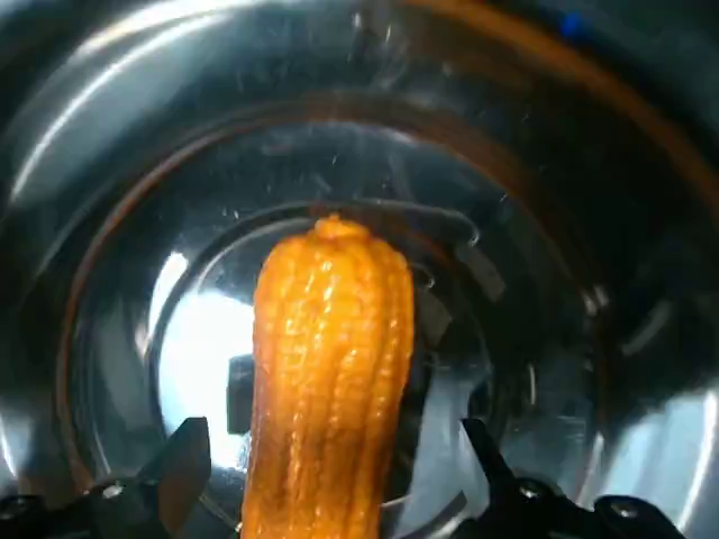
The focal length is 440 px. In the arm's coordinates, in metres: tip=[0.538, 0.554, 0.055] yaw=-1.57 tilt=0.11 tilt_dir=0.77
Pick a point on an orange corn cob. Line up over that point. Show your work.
Orange corn cob: at (328, 363)
Spot straight below the gripper: (337, 423)
Error right in the picture ~ 0.002 m
Error up in the picture ~ 0.029 m
Picture right, in the arm's axes = (cos(yaw), sin(yaw)) = (cos(-1.57), sin(-1.57)) = (0.001, -1.000)
Picture up, in the arm's axes = (-sin(yaw), cos(yaw)) = (1.000, 0.001)
Move = error right * picture right + error up * picture up = 0.002 * (0.001, -1.000) + 0.029 * (1.000, 0.001) = (0.029, -0.002) m
Target = tip + move = (0.538, 0.554) + (0.029, -0.002) = (0.567, 0.552) m
Distance to move = sqrt(0.029**2 + (-0.002)**2) = 0.029 m
Lined up before moving (within 0.02 m)? 0.029 >= 0.02, so no
